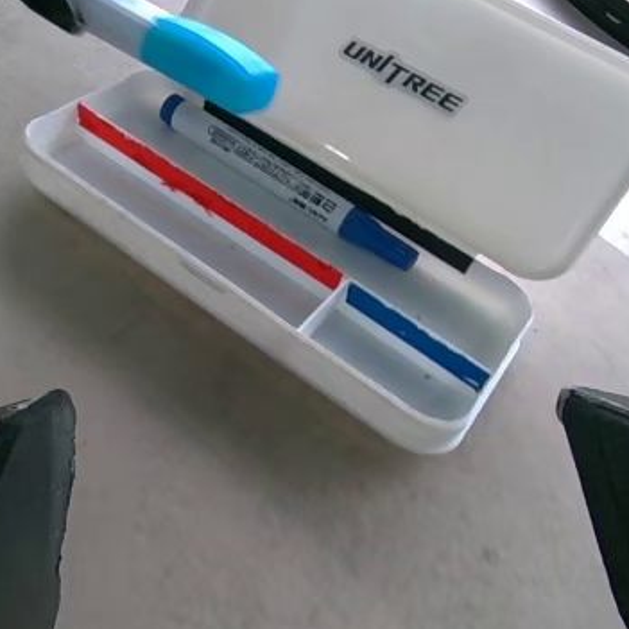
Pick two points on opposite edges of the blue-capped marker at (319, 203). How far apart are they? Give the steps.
Physical size ≈ 12.7 cm
Edges: (164, 105), (412, 262)
Size in pixels = sqrt((412 - 164)^2 + (262 - 105)^2) = 294 px
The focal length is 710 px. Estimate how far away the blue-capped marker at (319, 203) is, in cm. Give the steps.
Distance from the camera = focal length * physical size / size in pixels = 710 * 12.7 / 294 = 30.7 cm
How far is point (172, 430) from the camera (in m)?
0.221
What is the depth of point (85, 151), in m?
0.293
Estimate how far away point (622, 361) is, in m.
0.274
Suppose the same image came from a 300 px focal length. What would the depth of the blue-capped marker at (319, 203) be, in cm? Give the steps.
Distance from the camera = focal length * physical size / size in pixels = 300 * 12.7 / 294 = 13.0 cm
